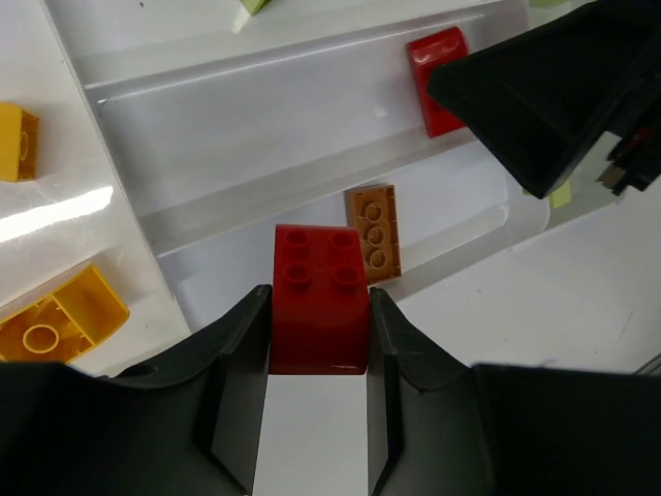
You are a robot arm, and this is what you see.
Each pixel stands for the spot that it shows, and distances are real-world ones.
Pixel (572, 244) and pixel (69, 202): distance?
398 mm

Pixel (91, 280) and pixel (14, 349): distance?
41 mm

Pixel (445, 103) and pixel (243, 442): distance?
161 mm

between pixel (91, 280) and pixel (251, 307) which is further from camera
pixel (91, 280)

